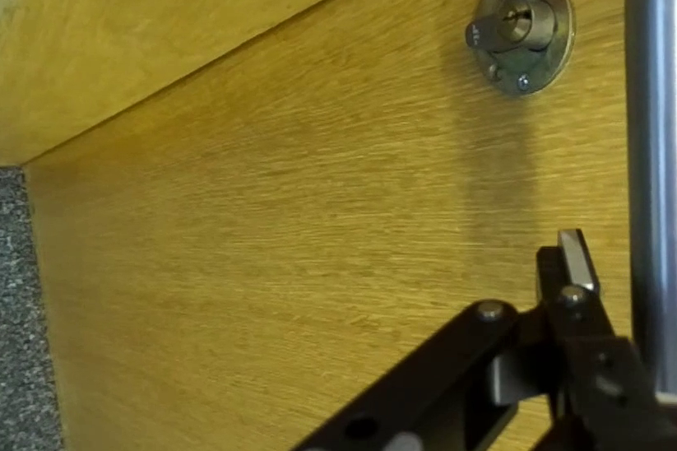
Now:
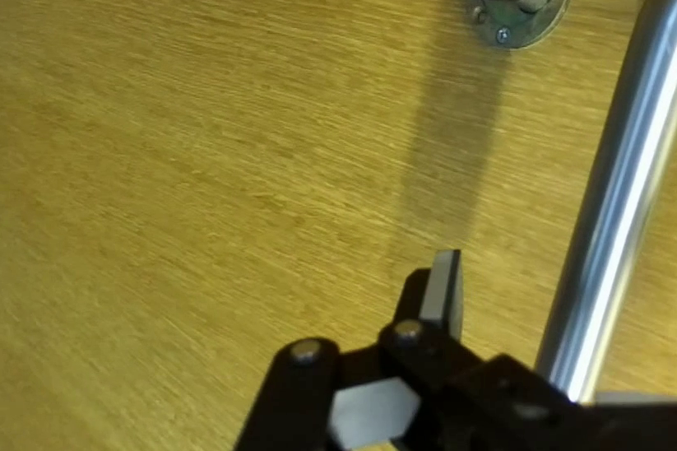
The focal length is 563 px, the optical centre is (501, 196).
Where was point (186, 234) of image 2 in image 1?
[304, 381]
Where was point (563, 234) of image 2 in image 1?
hidden
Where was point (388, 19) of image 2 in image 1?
[417, 111]
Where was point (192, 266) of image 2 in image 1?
[317, 410]
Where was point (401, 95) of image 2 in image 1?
[450, 177]
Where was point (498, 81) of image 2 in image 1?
[535, 128]
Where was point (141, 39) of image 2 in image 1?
[225, 213]
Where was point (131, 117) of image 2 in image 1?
[234, 286]
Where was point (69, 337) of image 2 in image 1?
out of view
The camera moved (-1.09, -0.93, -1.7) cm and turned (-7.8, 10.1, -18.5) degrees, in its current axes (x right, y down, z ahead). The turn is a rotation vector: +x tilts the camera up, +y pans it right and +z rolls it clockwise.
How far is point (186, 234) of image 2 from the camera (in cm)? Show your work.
In image 1: (304, 381)
Lens distortion: small
With the camera's turn undone = (304, 381) rotated by (7.8, -10.1, 18.5) degrees = (152, 221)
Shift in x = 152 - 186 = -34 px
Pixels from centre = 152 - 501 = -349 px
Depth = (focal length × move right - pixels from centre × move ahead) / shift = (563 × (-1.09) - (-349) × (-1.7)) / (-34) = (-613.67 - 593.3) / (-34) = -1206.97 / (-34) = 35.5 cm
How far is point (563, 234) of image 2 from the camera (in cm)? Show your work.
In image 1: hidden, so can't triangulate
Estimated depth ≈ 21.8 cm
